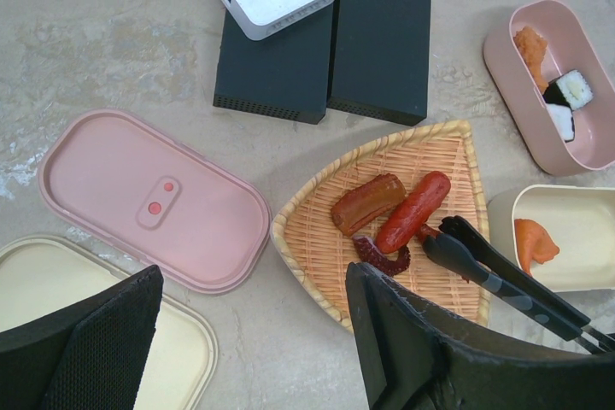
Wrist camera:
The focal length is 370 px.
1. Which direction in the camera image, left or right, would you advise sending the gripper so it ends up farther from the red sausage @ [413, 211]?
Left.
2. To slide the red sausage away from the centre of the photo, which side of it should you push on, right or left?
Left.
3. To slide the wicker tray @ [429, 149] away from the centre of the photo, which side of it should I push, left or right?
Left.
